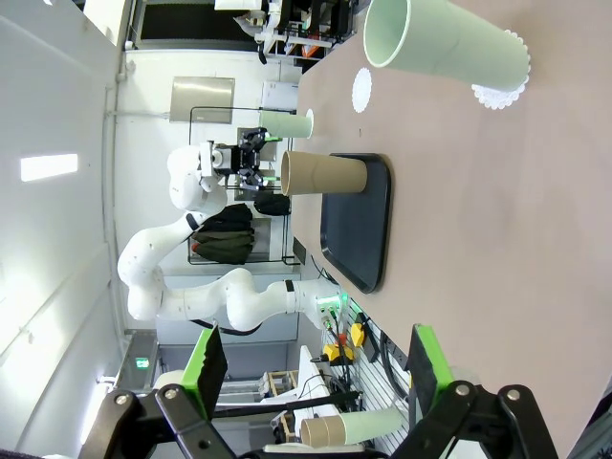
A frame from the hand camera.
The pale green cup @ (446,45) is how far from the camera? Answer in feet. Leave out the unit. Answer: 0.8
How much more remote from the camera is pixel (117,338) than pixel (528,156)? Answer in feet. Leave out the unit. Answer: 13.0
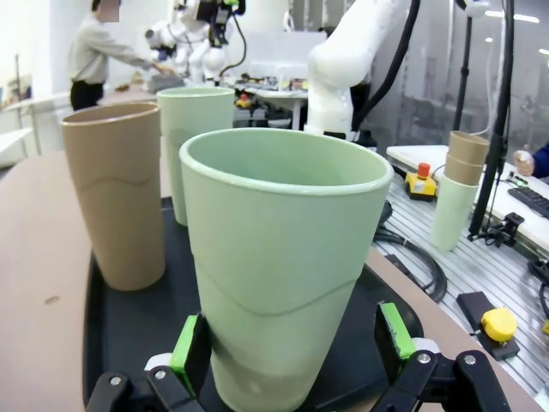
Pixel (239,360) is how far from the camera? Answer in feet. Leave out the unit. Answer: 0.4
